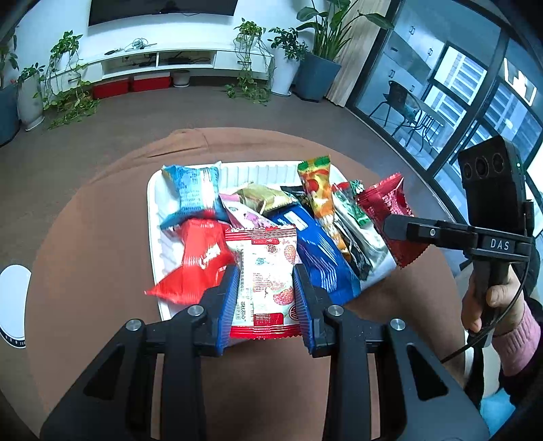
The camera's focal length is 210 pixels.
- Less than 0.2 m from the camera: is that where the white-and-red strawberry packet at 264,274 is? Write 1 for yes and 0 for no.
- 1
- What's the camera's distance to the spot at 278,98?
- 241.1 cm
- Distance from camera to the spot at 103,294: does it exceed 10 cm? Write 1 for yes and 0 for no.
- 1
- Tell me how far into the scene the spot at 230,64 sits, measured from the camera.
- 188.1 cm
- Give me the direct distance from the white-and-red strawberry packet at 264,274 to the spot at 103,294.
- 22.5 cm
